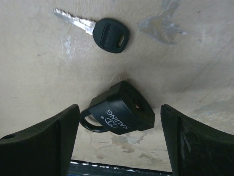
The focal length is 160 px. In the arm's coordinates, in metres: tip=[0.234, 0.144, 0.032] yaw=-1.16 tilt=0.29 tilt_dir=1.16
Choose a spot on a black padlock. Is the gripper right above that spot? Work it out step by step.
Black padlock: at (118, 112)
Spot straight below the gripper: (120, 106)
Offset right in the picture ≈ 0.000 m
Offset up in the picture ≈ -0.003 m
Picture right, in the arm's axes = (cos(yaw), sin(yaw)) = (cos(-1.16), sin(-1.16)) = (0.399, -0.917)
Picture up, in the arm's axes = (-sin(yaw), cos(yaw)) = (0.917, 0.399)
Move = offset right · picture right + offset up · picture up = 0.000 · (0.399, -0.917) + (-0.003) · (0.917, 0.399) = (-0.003, -0.001) m
Goal = tip + move = (0.234, 0.144) + (-0.003, -0.001) = (0.231, 0.143) m
Distance to move = √((-0.003)² + (-0.001)²) = 0.003 m
Lined up (within 0.02 m)? 0.003 < 0.02, so yes
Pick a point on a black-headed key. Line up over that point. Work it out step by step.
Black-headed key: at (110, 34)
Spot straight below the gripper: (120, 106)
Offset right in the picture ≈ -0.011 m
Offset up in the picture ≈ 0.060 m
Picture right, in the arm's axes = (cos(yaw), sin(yaw)) = (cos(-1.16), sin(-1.16)) = (0.399, -0.917)
Picture up, in the arm's axes = (-sin(yaw), cos(yaw)) = (0.917, 0.399)
Move = offset right · picture right + offset up · picture up = -0.011 · (0.399, -0.917) + 0.060 · (0.917, 0.399) = (0.051, 0.034) m
Goal = tip + move = (0.234, 0.144) + (0.051, 0.034) = (0.285, 0.178) m
Distance to move = √(0.051² + 0.034²) = 0.061 m
Lined up before moving (within 0.02 m)? 0.061 ≥ 0.02, so no
